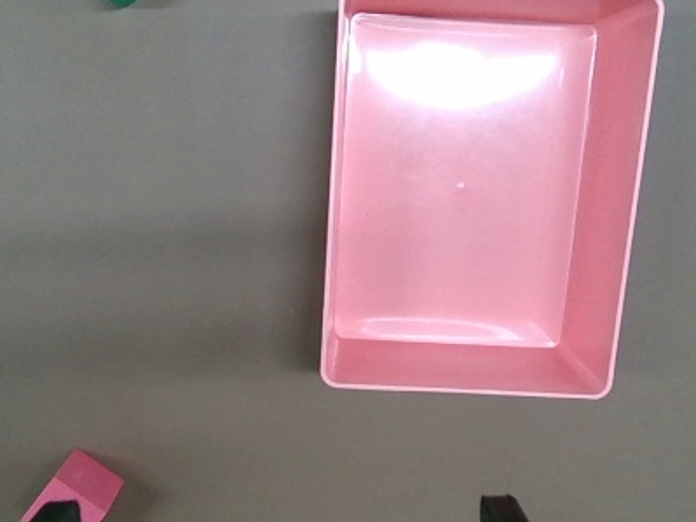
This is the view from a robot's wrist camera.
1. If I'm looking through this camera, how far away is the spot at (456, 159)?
about 62 centimeters
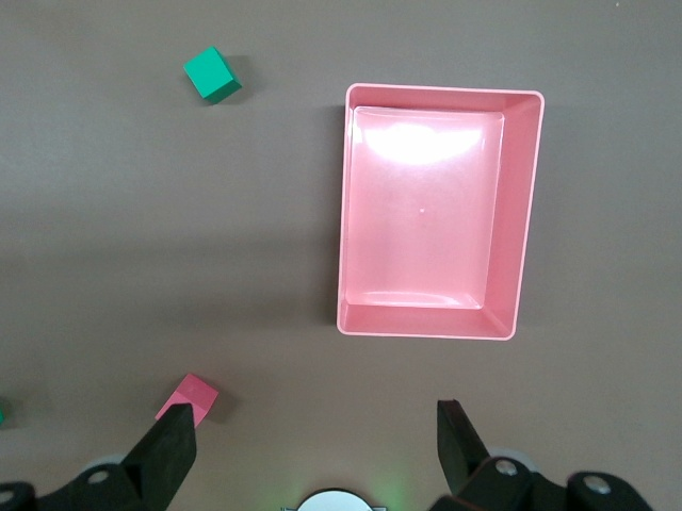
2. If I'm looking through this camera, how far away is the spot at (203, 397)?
about 63 centimeters
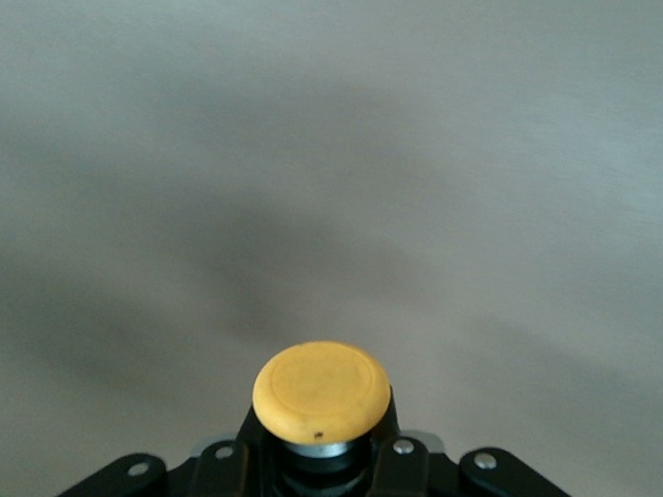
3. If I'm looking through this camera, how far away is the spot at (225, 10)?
about 25 centimeters
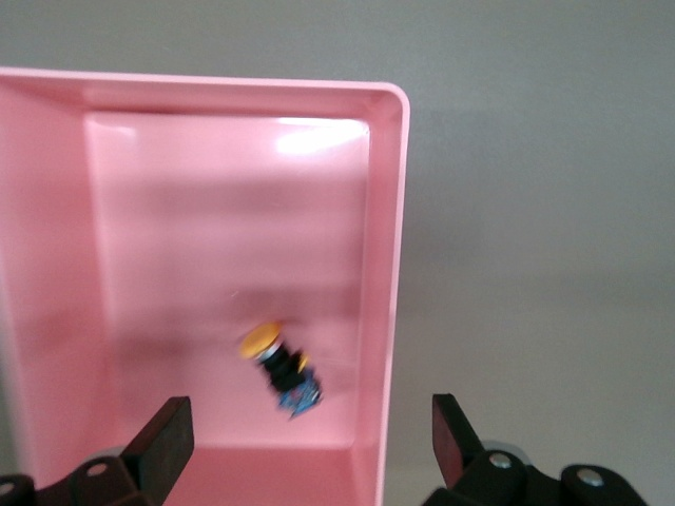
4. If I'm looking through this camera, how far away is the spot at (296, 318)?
about 35 centimeters
